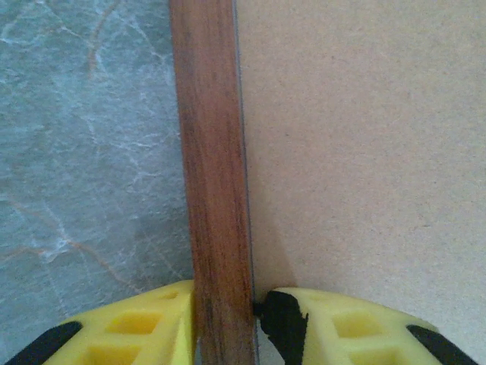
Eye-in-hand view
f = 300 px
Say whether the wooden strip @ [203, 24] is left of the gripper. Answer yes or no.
yes
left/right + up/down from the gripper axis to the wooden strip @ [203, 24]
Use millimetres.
left: 10 mm / up: 75 mm
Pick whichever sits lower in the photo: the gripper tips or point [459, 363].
point [459, 363]
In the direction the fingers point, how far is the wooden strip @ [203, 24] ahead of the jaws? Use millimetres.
about 12 mm
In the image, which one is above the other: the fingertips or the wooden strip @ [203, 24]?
the wooden strip @ [203, 24]
